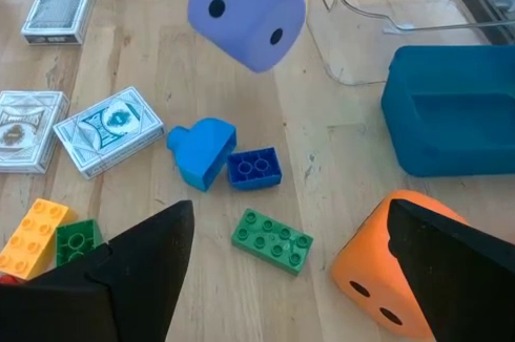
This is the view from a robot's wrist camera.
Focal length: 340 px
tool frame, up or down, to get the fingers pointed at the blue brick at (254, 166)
Down.
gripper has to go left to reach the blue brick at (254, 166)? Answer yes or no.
Yes.
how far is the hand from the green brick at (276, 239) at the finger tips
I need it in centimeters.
18.6cm.
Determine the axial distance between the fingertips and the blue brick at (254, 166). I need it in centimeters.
20.0cm.
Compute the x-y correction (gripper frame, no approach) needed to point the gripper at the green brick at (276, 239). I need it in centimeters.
0.6cm right and 11.2cm down.
